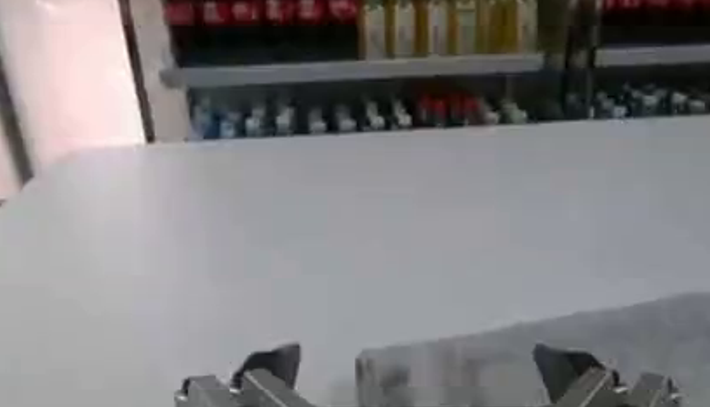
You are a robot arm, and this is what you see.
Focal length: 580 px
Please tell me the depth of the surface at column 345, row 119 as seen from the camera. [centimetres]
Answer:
144.5 cm.
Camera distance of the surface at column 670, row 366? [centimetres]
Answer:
27.6 cm.
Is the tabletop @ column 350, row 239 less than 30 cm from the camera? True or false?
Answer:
False.
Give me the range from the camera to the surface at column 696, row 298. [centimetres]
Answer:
32.6 cm.
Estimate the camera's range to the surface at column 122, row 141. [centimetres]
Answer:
198.6 cm.
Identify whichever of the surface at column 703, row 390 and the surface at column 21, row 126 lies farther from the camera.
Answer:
The surface at column 21, row 126.
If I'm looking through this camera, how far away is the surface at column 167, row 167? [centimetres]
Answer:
56.4 cm.
